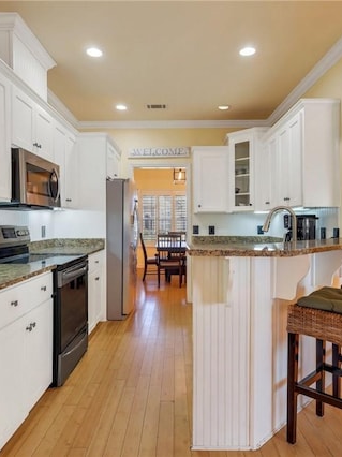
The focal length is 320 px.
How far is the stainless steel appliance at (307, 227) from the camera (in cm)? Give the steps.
Edge pixels: (307, 214), (307, 240)
Real span ≈ 25.5 cm
Span in pixels = 240 - 214 = 26 px
Distance from the camera = focal length * real span / span in pixels = 320 * 25.5 / 26 = 313.8 cm
